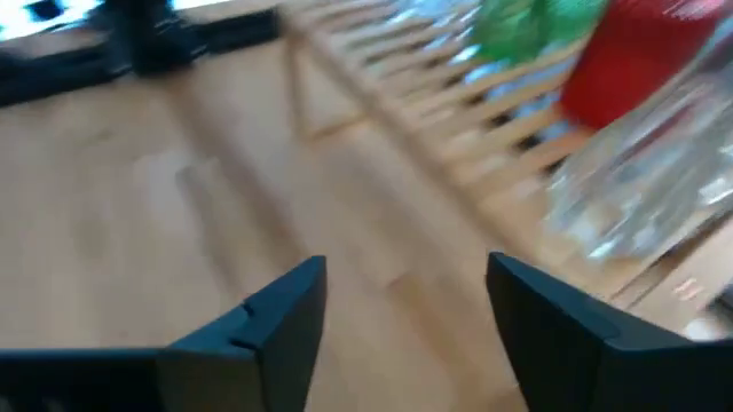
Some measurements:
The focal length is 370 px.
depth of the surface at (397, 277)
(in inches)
about 14.7 inches
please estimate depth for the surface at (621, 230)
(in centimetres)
about 19.6 centimetres
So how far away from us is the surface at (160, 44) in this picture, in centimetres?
about 53.5 centimetres
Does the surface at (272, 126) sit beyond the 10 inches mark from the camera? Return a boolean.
true
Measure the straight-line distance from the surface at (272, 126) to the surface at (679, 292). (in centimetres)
about 45.5 centimetres
